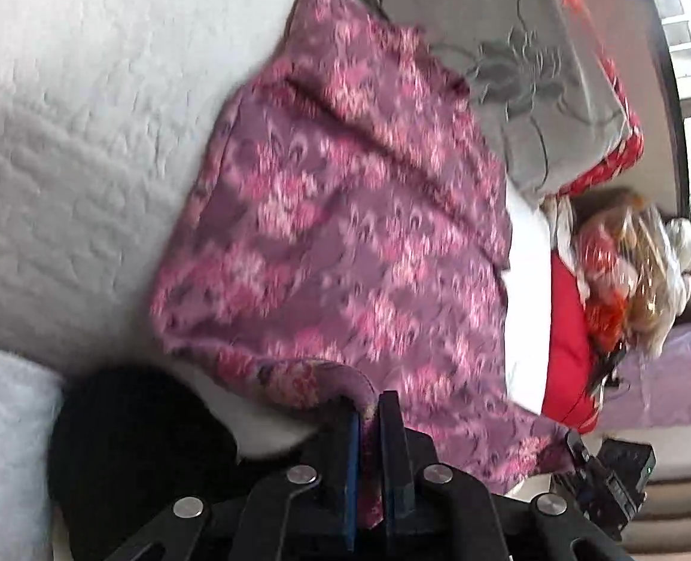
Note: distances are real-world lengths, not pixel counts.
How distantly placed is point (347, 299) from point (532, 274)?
1.844 ft

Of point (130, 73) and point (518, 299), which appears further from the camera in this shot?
point (518, 299)

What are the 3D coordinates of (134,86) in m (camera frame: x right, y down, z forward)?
(-0.124, -0.115, 0.169)

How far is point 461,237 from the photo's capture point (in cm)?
40.6

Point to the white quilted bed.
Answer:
(38,124)

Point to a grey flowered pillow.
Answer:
(481, 34)

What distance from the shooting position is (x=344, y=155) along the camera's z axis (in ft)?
0.942

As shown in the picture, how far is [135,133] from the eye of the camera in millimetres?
174

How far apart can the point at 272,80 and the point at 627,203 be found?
1.246 metres

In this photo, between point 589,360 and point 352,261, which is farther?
point 589,360

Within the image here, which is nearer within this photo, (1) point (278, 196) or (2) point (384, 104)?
(1) point (278, 196)

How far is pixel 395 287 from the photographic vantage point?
319mm

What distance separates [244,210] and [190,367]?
0.325 feet

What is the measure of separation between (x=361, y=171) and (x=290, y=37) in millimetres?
129

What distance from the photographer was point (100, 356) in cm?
18.5

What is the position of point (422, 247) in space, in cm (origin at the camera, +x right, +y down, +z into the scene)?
(7.4, -3.2, 35.3)

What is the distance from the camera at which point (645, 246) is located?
2.838 ft

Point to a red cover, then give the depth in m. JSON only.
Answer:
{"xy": [572, 345], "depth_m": 0.890}

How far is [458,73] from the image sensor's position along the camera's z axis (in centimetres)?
42.5

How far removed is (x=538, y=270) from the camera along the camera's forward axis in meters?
0.723
